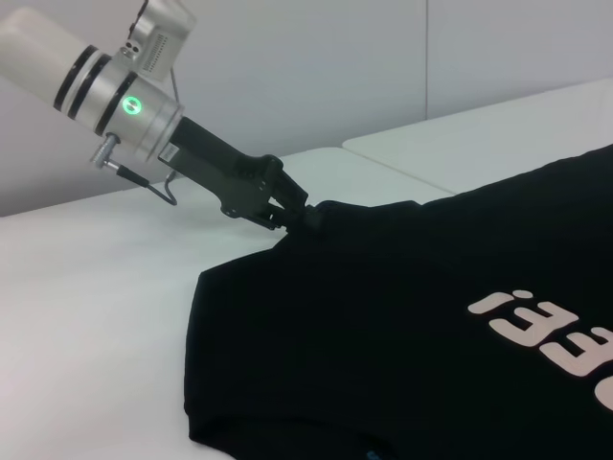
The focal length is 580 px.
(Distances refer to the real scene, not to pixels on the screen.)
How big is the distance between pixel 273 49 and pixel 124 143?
395 mm

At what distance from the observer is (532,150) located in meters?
0.725

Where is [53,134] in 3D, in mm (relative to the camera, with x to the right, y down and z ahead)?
(-320, -119, 723)

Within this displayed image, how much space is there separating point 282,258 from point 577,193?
0.309 meters

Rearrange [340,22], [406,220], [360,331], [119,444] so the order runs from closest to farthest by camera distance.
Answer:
[119,444] < [360,331] < [406,220] < [340,22]

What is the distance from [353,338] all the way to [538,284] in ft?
0.496

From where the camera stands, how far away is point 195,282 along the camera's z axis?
0.485 metres

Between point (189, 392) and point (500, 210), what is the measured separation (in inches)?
13.68

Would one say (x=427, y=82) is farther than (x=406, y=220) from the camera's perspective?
Yes

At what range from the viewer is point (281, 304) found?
43.2cm

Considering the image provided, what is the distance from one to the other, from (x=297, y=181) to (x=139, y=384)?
14.75 inches

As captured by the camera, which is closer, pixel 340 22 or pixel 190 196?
pixel 190 196

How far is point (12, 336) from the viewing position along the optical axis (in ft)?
1.414

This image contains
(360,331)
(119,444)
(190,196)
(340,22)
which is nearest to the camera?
(119,444)

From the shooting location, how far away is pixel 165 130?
1.529 ft

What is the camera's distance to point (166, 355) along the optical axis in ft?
1.293

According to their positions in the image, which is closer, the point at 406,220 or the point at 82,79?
the point at 82,79

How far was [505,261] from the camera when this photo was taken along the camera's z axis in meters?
0.470

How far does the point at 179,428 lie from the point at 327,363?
9.6cm

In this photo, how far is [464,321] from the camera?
0.398 metres

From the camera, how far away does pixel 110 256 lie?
1.788 ft

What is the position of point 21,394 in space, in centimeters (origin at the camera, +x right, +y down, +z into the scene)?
(-18.3, 10.2, 36.8)

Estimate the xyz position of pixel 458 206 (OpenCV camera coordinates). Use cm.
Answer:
(14.3, -2.4, 56.9)
